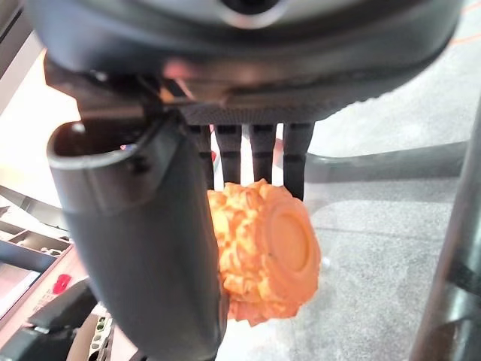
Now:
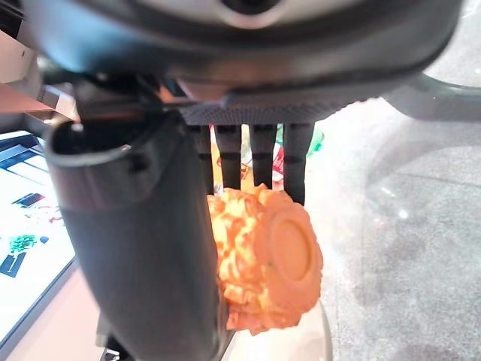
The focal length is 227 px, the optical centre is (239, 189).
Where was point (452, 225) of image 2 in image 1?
[350, 268]
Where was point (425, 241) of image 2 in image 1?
[334, 287]
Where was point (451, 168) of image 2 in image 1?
[338, 219]
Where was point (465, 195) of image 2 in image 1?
[352, 240]
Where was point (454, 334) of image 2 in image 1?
out of view
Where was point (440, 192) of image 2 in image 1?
[335, 240]
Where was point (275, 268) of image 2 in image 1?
moved
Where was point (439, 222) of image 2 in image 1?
[340, 268]
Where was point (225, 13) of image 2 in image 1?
on the gripper
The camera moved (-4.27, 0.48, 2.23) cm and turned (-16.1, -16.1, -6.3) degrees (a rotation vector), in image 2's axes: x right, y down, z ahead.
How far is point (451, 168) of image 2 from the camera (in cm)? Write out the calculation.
Match in image 1: (338, 219)
Lens distortion: small
With the camera's turn undone = (338, 219) rotated by (16.1, 16.1, 6.3) degrees = (425, 171)
Disparity in x = 425 − 451 = -26 px
Pixels from centre = 425 − 239 = 186 px
Depth = (focal length × move right − pixels from centre × move ahead) / disparity = (227 × (-4.27) − 186 × 2.23) / (-26) = (-969.29 − 414.78) / (-26) = -1384.07 / (-26) = 53.2 cm
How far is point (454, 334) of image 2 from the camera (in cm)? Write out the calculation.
Match in image 1: out of view, so can't triangulate
Depth ≈ 39.7 cm
